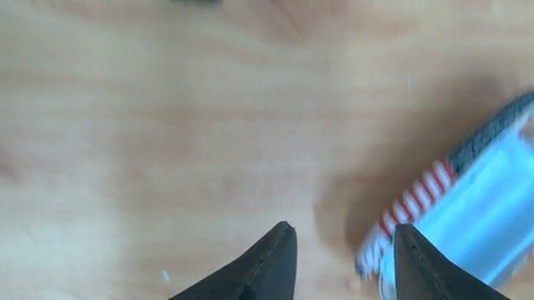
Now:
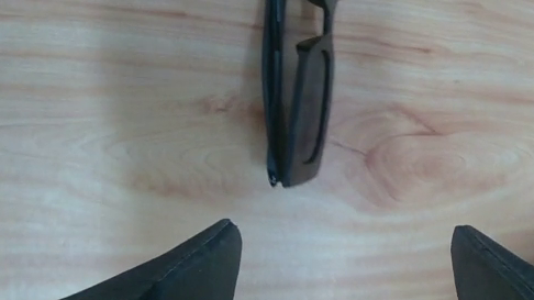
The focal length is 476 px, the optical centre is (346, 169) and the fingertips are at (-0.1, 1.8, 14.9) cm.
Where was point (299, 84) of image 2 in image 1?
out of view
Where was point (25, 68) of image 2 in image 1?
out of view
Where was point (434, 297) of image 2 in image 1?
[351, 139]
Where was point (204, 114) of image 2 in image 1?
out of view
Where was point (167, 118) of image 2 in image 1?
out of view
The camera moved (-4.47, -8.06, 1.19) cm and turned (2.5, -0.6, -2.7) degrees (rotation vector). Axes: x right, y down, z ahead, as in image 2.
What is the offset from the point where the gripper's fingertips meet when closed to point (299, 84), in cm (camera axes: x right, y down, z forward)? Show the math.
Same point in image 1: out of view, so can't triangulate
Depth ≈ 20.0 cm
Right of the camera = (x − centre x) × depth ÷ focal length = (299 − 346) × 20.0 ÷ 476 = -2.0 cm
Down from the camera = (y − centre y) × depth ÷ focal length = (84 − 169) × 20.0 ÷ 476 = -3.6 cm
From the fingertips = (right, down, depth) − fingertips = (-2.0, -3.6, 20.0) − (-0.1, 1.8, 14.9) = (-1.9, -5.4, 5.1) cm
Between the fingers? no
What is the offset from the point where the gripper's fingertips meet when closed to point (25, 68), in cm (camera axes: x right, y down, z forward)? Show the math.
Same point in image 1: out of view, so can't triangulate
Depth ≈ 18.3 cm
Right of the camera ≈ -12.5 cm
Down from the camera ≈ -3.9 cm
From the fingertips = (right, down, depth) − fingertips = (-12.5, -3.9, 18.3) − (-0.1, 1.8, 14.9) = (-12.4, -5.7, 3.4) cm
Between the fingers? no
